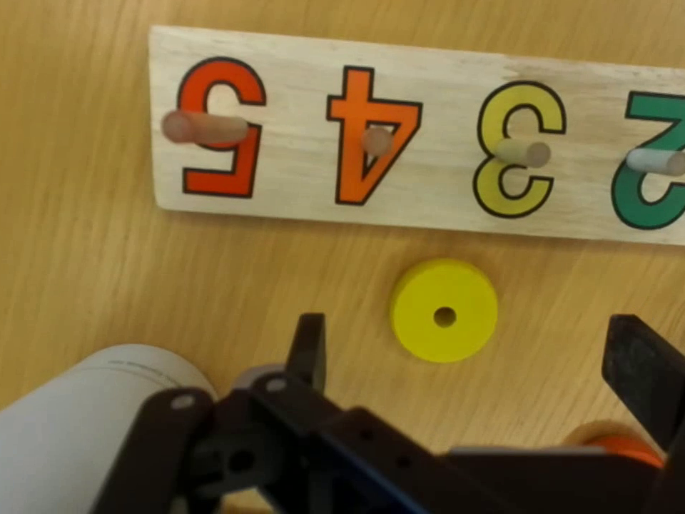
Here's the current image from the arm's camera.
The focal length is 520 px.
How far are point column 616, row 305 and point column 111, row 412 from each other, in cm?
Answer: 17.0
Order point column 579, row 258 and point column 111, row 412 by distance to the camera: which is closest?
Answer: point column 111, row 412
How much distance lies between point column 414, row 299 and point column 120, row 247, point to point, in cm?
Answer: 10.2
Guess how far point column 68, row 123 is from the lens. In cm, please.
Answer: 17.2
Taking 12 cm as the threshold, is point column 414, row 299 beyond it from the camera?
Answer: Yes
